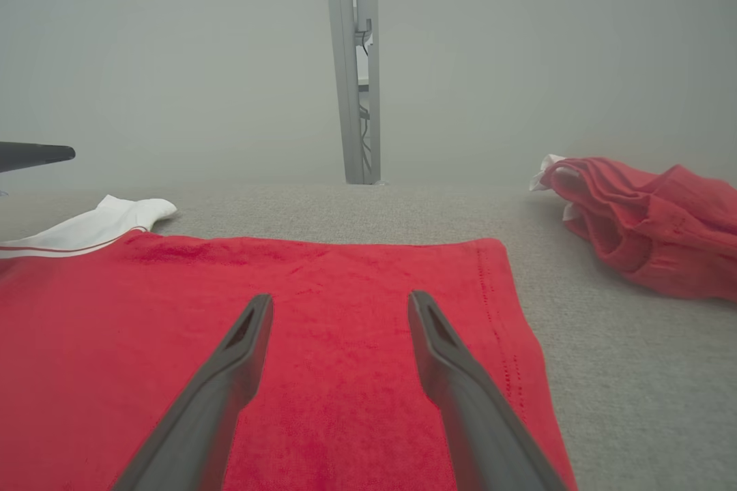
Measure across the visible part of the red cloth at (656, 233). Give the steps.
Actual size: about 6.3 cm
Endpoints: (651, 288), (663, 173)
Size in the image = sqrt((663 - 651)^2 + (288 - 173)^2) = 116 px
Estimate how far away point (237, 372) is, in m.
0.080
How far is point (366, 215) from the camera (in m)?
0.297
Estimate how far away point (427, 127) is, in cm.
56.2
